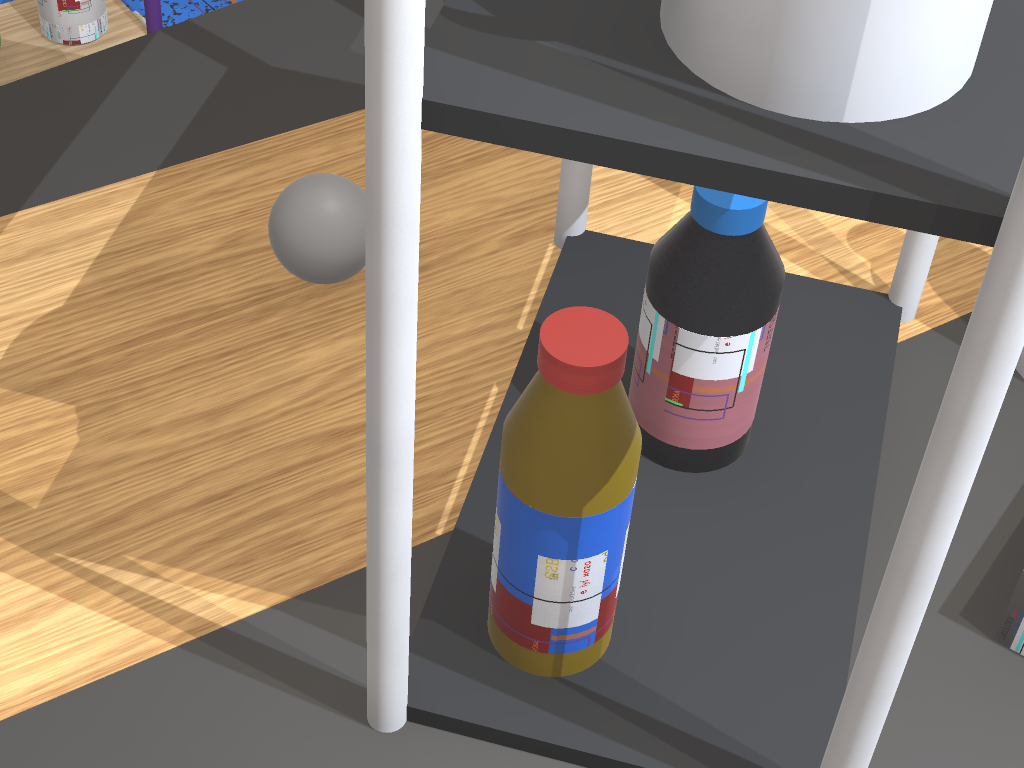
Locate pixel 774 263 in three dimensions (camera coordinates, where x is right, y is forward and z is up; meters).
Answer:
(0.106, 0.686, 0.049)

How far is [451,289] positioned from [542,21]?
0.36 metres

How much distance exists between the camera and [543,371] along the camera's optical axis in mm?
570

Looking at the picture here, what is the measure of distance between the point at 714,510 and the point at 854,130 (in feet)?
0.99

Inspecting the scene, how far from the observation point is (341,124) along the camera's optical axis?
92.9 centimetres

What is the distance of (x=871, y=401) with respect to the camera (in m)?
0.78

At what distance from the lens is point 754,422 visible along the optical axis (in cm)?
76.8

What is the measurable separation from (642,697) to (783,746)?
5.7 centimetres

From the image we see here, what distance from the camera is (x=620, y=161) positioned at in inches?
17.69

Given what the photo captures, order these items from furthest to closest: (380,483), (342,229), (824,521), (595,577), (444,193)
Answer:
(444,193) → (342,229) → (824,521) → (595,577) → (380,483)

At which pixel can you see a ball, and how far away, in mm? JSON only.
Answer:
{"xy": [320, 228], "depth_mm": 796}

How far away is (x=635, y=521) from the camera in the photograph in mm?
722

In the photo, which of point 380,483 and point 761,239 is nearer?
point 380,483

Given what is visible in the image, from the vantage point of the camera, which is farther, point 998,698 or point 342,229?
point 342,229

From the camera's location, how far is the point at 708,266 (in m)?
0.67

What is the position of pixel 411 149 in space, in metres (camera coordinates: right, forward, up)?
(-0.027, 0.459, 0.064)

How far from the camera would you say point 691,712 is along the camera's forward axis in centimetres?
65.3

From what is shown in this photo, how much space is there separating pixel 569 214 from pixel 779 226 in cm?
11.9
